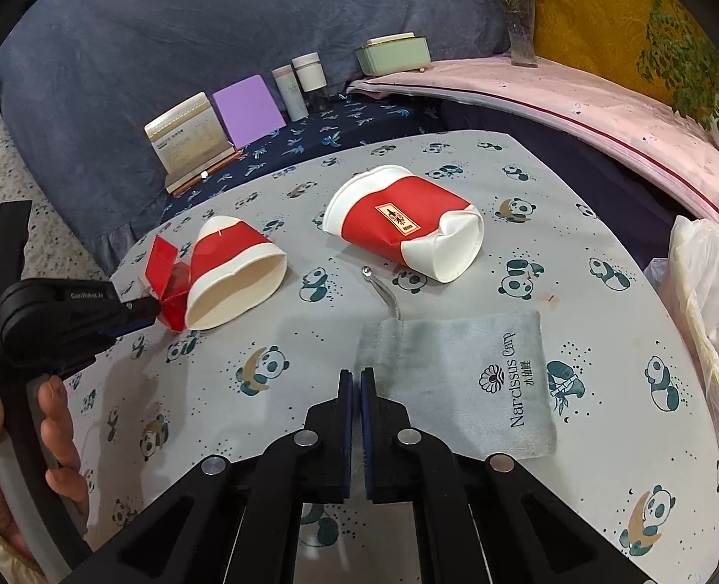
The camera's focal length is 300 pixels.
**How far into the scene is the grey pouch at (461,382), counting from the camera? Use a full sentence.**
By my estimate, the grey pouch at (461,382) is 131 mm from the camera.

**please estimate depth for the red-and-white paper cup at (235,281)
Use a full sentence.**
The depth of the red-and-white paper cup at (235,281) is 192 mm.

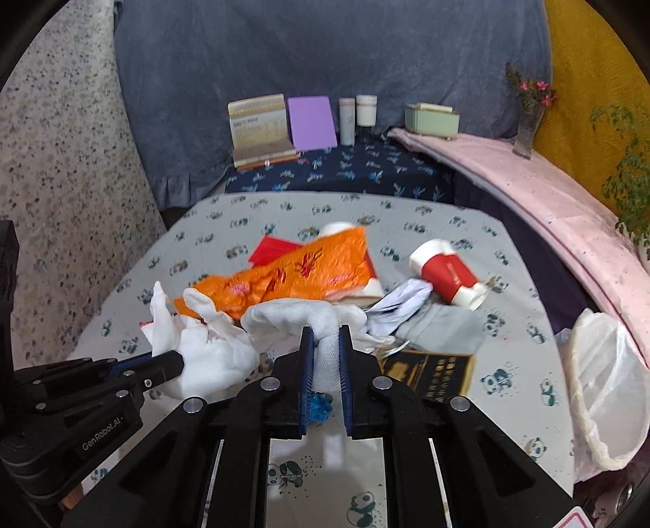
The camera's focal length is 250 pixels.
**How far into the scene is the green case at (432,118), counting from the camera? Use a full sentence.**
By my estimate, the green case at (432,118) is 720 mm from the camera.

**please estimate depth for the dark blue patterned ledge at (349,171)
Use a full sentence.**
The depth of the dark blue patterned ledge at (349,171) is 682 mm.

